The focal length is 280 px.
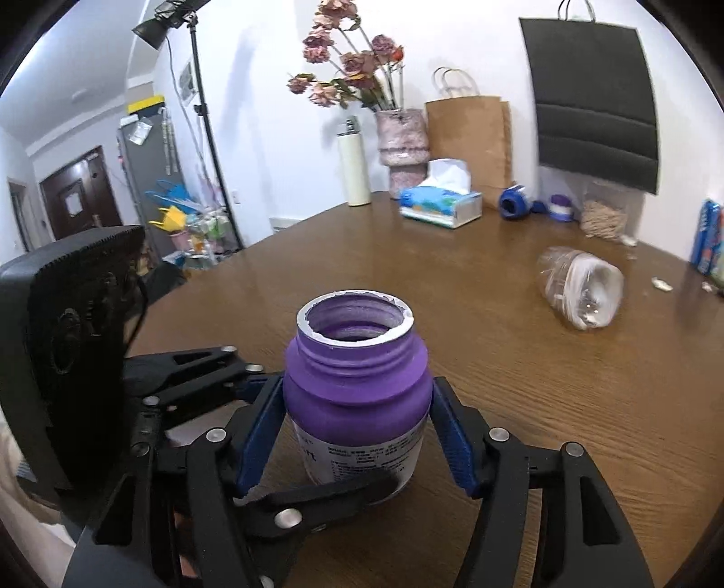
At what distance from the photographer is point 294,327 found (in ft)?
0.980

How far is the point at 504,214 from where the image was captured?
478 mm

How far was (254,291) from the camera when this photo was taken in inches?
15.18

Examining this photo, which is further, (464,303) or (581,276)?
(464,303)

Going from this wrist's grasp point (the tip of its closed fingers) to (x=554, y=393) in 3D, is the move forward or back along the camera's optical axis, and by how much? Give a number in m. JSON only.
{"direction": "forward", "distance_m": 0.045}

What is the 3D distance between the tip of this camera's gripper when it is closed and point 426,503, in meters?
0.091

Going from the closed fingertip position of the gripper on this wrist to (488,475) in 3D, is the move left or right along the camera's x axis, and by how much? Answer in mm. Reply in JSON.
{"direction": "right", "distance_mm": 35}

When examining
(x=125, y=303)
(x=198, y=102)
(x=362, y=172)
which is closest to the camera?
(x=125, y=303)

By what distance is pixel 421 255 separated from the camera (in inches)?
15.60

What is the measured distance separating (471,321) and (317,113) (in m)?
0.931

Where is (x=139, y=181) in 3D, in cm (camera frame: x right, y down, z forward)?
(-200.6, -116.9, 174.5)

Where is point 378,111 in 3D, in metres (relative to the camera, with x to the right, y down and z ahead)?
(0.049, -0.491, 0.562)

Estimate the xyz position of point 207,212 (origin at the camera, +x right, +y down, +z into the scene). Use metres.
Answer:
(-1.088, -0.691, 1.702)

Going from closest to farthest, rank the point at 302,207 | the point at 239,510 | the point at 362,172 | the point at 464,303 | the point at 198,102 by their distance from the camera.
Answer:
the point at 239,510 → the point at 464,303 → the point at 362,172 → the point at 302,207 → the point at 198,102

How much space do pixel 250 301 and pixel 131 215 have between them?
8.712 feet

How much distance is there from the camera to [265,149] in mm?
1104

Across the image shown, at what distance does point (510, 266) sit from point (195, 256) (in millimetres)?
2076

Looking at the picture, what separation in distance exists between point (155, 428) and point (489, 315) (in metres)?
0.286

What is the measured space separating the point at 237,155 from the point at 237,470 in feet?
5.395

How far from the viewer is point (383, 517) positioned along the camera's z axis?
0.131m

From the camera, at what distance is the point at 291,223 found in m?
1.276

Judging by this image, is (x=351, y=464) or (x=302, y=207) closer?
(x=351, y=464)

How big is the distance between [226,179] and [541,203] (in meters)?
1.715

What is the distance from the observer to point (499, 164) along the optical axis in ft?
1.592

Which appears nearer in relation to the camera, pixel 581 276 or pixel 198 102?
pixel 581 276

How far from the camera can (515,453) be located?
63 mm

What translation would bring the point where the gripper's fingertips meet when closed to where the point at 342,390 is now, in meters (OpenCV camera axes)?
(-0.006, -0.010, -0.044)
